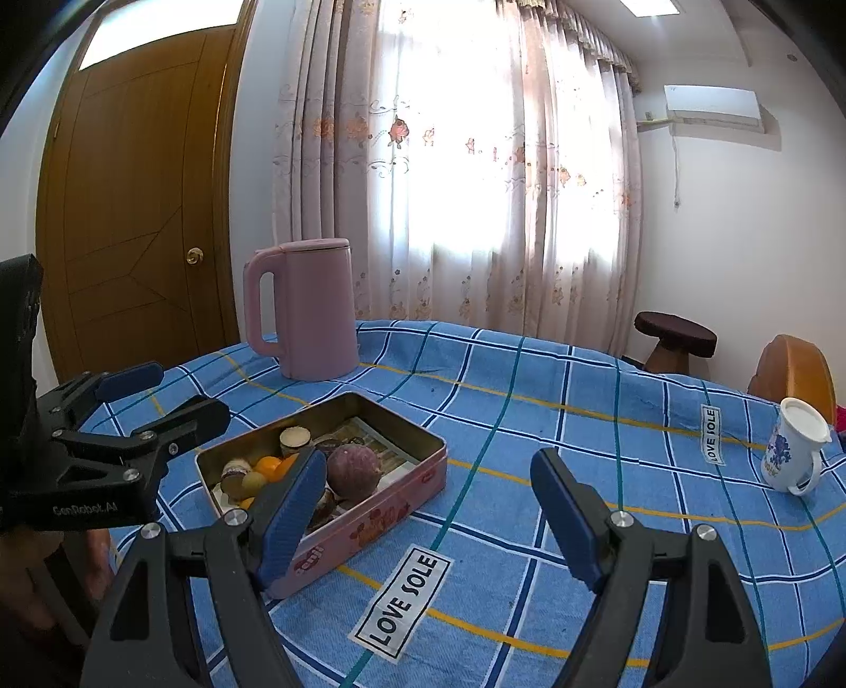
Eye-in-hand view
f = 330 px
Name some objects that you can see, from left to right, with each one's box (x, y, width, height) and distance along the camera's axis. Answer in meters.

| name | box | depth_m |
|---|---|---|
| pink metal tin box | [196, 393, 250, 206] | 0.260 |
| pink electric kettle | [243, 239, 116, 142] | 0.462 |
| orange fruit | [254, 456, 28, 25] | 0.260 |
| floral curtain | [274, 0, 367, 355] | 1.178 |
| brown cushioned stool | [635, 312, 82, 63] | 1.515 |

